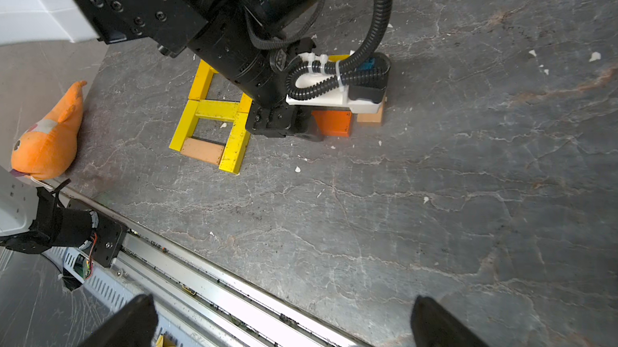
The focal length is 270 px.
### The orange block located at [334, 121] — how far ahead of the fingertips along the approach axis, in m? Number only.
0.269

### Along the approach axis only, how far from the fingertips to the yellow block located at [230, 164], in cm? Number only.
29.1

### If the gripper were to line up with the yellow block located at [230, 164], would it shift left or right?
left

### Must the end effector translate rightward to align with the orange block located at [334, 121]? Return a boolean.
True

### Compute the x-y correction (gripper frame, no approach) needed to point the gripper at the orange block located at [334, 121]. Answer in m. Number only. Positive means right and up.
[0.058, -0.030]

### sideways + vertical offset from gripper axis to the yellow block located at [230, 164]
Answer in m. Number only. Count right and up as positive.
[-0.088, -0.102]

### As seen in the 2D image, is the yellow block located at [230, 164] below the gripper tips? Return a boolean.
False

